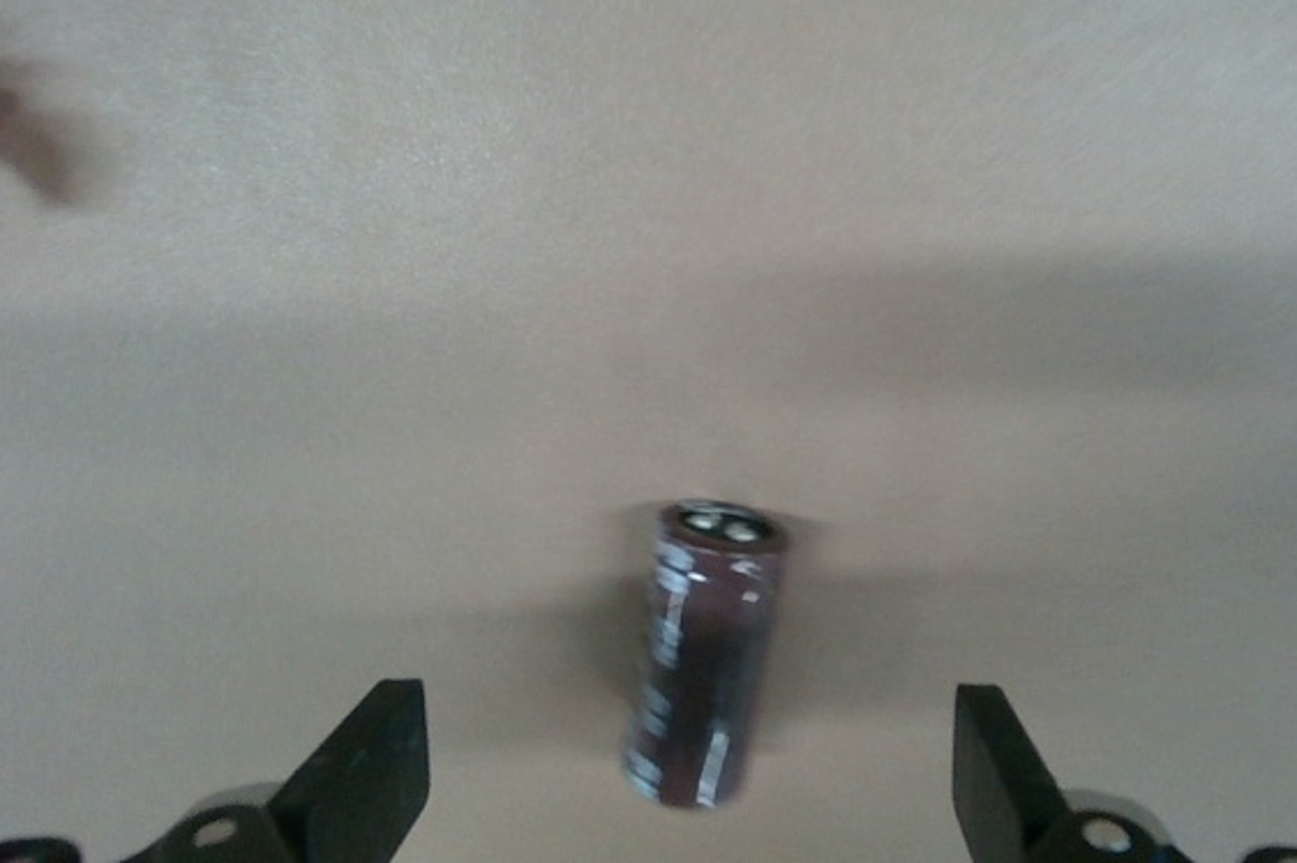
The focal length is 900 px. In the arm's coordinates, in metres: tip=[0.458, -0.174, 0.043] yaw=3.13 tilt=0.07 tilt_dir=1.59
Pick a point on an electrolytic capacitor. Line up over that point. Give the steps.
Electrolytic capacitor: at (705, 651)
Where the gripper would land: (696, 667)
Gap right in the image ~ 0.002 m
Gap up in the image ~ 0.004 m
Image right, in the arm's axes = (cos(yaw), sin(yaw)) = (cos(3.13), sin(3.13)) = (-1.000, 0.012)
Image up, in the arm's axes = (-sin(yaw), cos(yaw)) = (-0.012, -1.000)
Move = gap right * image right + gap up * image up = 0.002 * (-1.000, 0.012) + 0.004 * (-0.012, -1.000) = (-0.002, -0.004) m
New position = tip + move = (0.458, -0.174) + (-0.002, -0.004) = (0.456, -0.178) m
Length of the move = sqrt((-0.002)**2 + (-0.004)**2) = 0.004 m
Lined up already (within 0.02 m)? 0.004 < 0.02, so yes
